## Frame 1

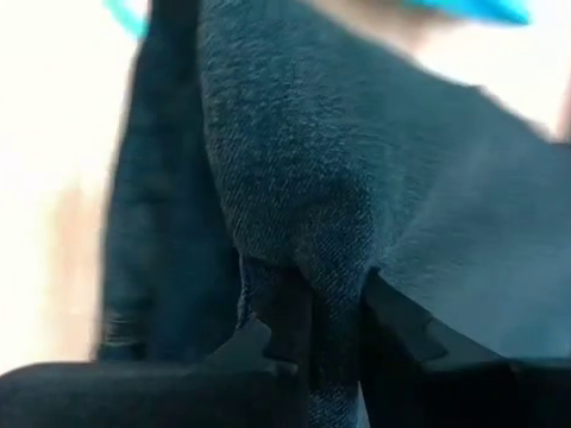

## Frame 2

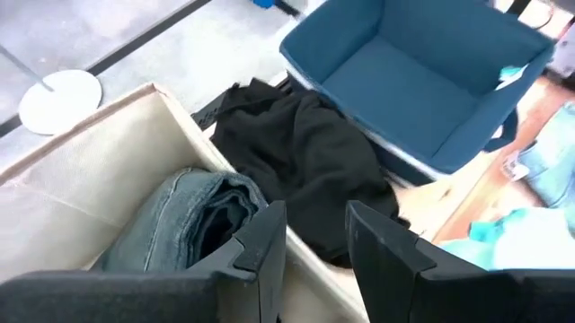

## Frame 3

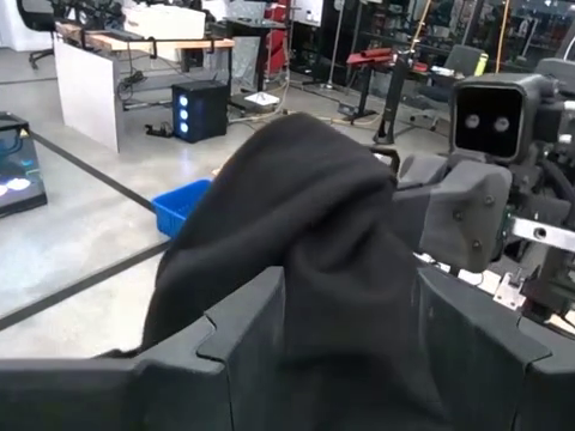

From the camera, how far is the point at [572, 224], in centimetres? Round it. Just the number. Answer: 19
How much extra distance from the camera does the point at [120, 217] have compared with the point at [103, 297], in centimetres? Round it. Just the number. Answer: 59
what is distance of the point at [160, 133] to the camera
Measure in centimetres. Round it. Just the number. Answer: 361
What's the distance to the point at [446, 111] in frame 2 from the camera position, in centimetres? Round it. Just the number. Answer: 49
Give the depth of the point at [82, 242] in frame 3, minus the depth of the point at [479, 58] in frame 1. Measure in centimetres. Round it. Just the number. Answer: 202
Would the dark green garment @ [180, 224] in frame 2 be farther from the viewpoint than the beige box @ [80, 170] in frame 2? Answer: No.
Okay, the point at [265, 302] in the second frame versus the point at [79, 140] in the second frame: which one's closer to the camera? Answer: point at [265, 302] in the second frame
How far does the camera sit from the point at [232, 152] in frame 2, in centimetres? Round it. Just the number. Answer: 42
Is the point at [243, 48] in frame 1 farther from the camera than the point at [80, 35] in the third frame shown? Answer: No.
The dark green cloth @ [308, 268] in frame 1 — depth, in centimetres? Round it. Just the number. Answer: 9
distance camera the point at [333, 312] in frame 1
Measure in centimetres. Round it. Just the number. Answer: 9
